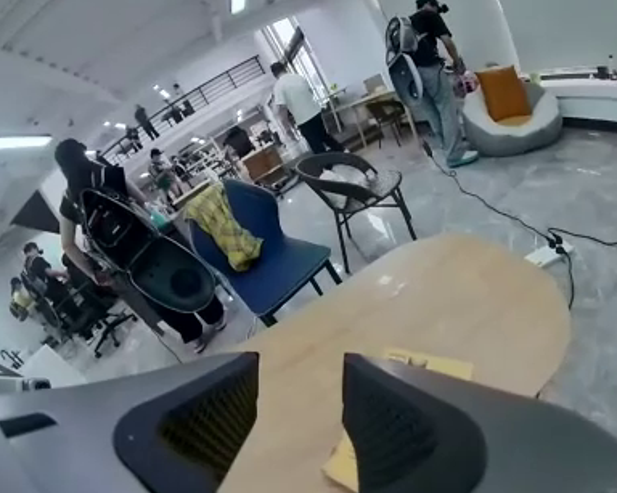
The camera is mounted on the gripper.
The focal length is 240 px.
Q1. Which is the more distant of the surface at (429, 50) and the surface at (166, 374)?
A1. surface at (429, 50)

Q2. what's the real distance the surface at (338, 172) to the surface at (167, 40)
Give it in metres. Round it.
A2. 3.5

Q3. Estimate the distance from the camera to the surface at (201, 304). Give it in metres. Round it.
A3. 1.3

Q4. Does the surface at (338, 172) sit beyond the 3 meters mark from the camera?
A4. No.

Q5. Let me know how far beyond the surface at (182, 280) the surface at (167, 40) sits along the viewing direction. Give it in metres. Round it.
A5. 1.2

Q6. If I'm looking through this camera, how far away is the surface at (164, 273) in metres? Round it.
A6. 1.3

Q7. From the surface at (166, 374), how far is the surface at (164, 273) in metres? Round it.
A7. 1.4

